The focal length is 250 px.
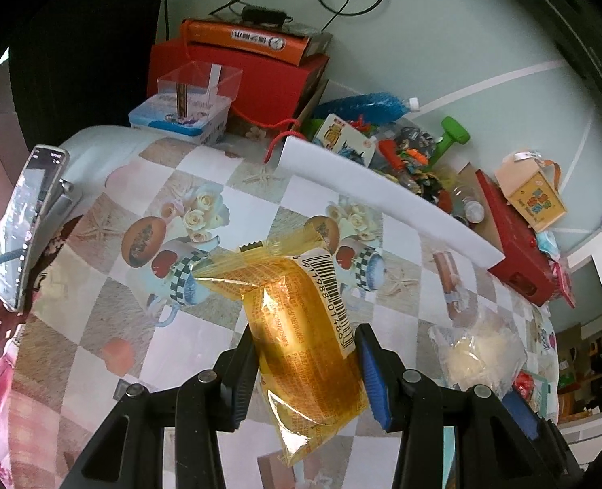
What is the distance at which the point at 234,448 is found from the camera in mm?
135

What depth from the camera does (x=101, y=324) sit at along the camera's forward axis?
147 mm

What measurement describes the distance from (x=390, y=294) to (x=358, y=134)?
0.927 feet

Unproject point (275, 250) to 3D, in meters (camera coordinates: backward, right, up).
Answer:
(-0.109, -0.011, -0.003)

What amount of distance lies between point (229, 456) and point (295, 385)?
12.3 cm

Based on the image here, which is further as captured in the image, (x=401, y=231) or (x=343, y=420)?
(x=401, y=231)

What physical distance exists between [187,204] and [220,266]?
0.510ft

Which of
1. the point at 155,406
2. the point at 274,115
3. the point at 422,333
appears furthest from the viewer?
the point at 274,115

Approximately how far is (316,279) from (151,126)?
13.94 inches

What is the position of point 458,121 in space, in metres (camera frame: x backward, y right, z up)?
(-0.453, 0.368, 0.304)

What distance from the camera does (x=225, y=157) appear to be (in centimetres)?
27.4

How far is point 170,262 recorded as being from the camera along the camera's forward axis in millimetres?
196

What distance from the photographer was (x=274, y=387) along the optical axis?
92mm

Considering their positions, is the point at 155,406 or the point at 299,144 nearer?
the point at 155,406

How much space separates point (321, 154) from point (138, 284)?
24.7 centimetres

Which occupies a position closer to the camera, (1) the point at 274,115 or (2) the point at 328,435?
(2) the point at 328,435

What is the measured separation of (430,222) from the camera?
0.33 meters

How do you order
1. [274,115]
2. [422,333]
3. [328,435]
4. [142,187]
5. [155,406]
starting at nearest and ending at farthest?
[155,406] < [328,435] < [142,187] < [422,333] < [274,115]

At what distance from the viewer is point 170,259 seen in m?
0.20

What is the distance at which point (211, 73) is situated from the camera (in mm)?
321

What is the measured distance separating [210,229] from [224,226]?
14 mm

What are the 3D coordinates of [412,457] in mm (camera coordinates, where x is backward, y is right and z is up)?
(-37, 26, -49)

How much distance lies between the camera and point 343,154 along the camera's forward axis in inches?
14.79
